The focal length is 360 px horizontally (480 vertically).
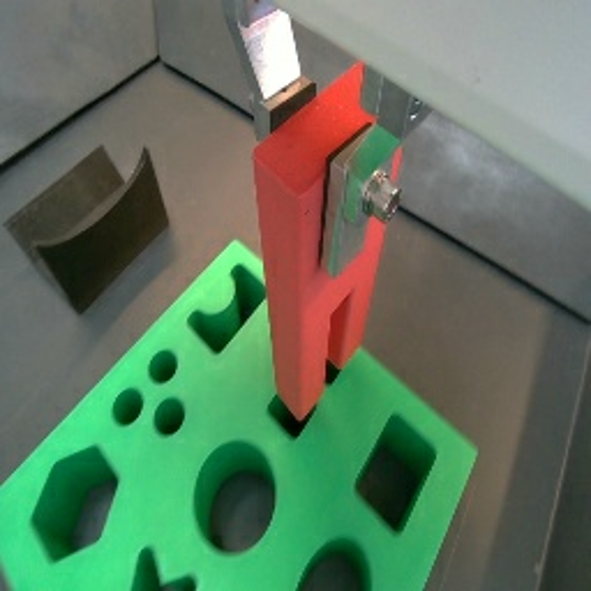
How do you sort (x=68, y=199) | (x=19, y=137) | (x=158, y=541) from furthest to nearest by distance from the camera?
1. (x=19, y=137)
2. (x=68, y=199)
3. (x=158, y=541)

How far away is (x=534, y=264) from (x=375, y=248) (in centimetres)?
25.8

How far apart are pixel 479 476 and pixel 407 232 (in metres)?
0.20

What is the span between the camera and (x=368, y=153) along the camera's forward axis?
0.401 feet

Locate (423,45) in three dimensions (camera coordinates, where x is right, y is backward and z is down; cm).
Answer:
(2.7, -7.3, -3.9)

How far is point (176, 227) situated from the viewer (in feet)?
1.33

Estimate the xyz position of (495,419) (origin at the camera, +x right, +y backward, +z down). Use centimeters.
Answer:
(17.1, -29.7, 7.5)

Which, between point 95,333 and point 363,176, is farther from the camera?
point 95,333

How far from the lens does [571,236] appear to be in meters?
0.34

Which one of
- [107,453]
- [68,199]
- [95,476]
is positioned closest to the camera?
[107,453]

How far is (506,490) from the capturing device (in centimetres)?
27.2

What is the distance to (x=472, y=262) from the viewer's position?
0.37 metres

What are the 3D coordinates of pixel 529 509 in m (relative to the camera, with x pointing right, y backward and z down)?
(0.179, -0.266, 0.118)

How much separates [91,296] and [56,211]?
3.72 inches

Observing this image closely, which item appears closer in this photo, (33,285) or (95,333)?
(95,333)

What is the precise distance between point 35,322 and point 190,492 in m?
0.23

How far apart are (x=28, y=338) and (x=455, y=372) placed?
1.305 feet

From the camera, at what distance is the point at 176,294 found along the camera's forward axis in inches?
14.32

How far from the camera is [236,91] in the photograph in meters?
0.50

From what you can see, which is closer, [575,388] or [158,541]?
[158,541]

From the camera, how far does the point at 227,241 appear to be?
1.296ft

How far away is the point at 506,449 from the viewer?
0.938 feet

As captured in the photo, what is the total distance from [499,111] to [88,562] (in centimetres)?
25.8
